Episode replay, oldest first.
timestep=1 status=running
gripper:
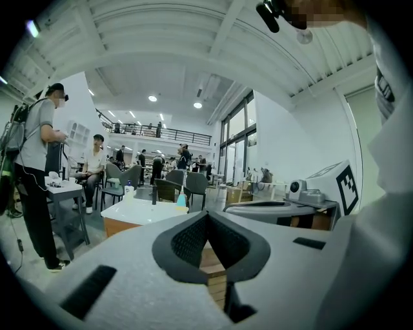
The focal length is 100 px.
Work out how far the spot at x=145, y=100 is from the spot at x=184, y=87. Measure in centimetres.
263 centimetres.
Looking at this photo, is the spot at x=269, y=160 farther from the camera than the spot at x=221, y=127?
No.
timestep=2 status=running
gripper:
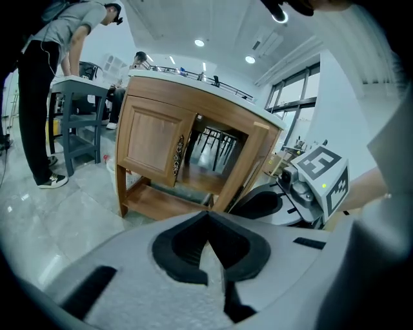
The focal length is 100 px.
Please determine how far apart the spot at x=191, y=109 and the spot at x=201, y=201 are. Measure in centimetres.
77 centimetres.
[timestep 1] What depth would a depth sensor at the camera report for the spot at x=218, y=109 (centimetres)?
542 centimetres.
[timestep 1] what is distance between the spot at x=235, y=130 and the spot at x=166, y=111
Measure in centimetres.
464 centimetres.
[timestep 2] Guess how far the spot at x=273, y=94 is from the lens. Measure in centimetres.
407 centimetres.
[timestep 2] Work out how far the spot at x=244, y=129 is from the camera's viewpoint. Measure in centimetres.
30 centimetres.
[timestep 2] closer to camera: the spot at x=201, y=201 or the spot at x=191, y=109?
The spot at x=191, y=109.
